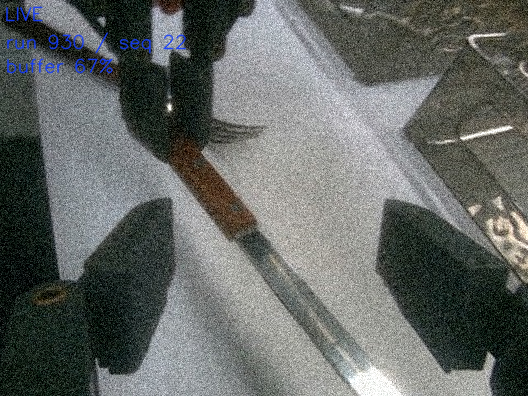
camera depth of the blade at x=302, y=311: 5.0 in
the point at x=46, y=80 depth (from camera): 9.0 in
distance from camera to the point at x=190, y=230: 7.6 in
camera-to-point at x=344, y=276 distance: 7.9 in
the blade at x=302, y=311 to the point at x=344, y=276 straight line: 3.2 in
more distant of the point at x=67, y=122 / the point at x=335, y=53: the point at x=335, y=53
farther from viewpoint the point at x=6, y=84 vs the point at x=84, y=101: the point at x=6, y=84
